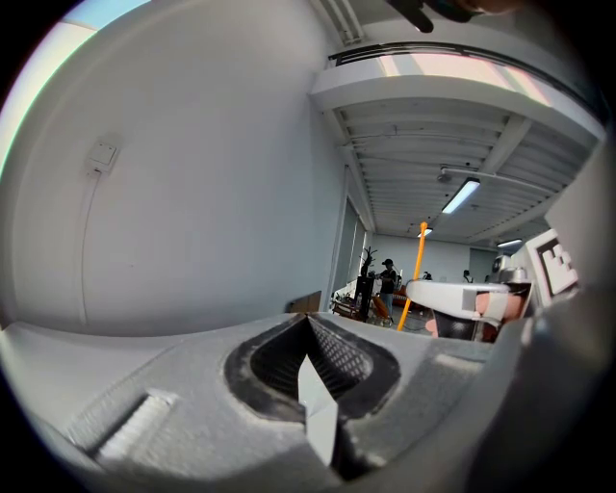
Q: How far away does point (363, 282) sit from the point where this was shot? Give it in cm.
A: approximately 301.0 cm
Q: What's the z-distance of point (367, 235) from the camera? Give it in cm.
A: approximately 470.4 cm
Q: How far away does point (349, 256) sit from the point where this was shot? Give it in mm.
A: approximately 3335 mm
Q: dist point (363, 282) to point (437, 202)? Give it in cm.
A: approximately 237.7 cm
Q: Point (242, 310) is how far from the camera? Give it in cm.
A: approximately 68.7 cm
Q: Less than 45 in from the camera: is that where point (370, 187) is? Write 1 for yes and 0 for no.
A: 0
